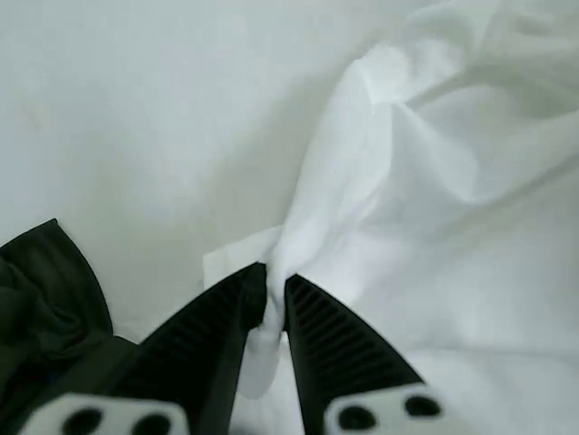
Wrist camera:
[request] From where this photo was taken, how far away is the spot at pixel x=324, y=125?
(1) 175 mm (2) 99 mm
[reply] 1
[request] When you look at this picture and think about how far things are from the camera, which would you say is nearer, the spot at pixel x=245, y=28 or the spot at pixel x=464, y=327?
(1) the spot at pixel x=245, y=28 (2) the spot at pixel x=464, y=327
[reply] 2
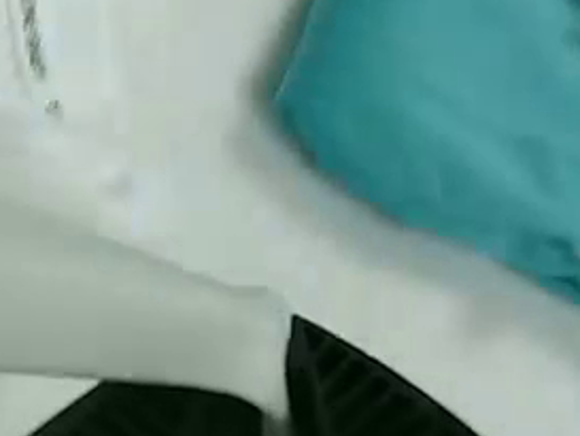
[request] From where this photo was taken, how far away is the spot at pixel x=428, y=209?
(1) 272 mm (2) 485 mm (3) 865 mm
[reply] 1
